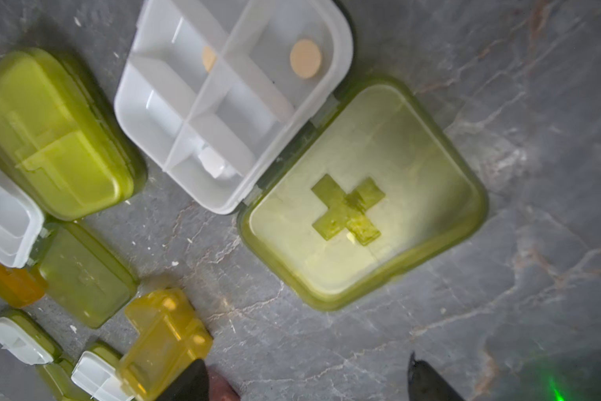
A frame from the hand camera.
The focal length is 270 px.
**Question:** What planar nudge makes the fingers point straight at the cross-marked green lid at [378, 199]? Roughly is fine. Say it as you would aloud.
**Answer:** three centimetres right, four centimetres up

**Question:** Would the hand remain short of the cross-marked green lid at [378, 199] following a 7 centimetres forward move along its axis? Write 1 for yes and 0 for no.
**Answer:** 0

